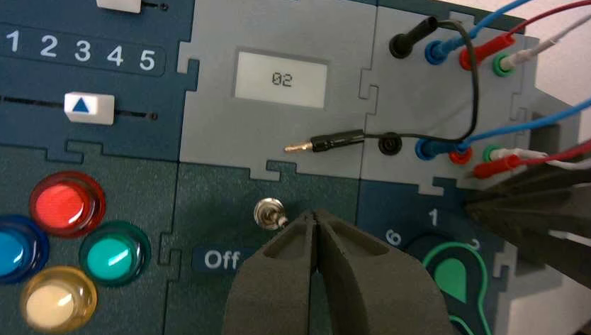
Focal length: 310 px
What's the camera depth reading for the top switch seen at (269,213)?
0.17 metres
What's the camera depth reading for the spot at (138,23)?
0.16 metres
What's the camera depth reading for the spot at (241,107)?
0.17 metres
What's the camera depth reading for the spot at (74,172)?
0.15 metres
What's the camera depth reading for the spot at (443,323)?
0.07 metres
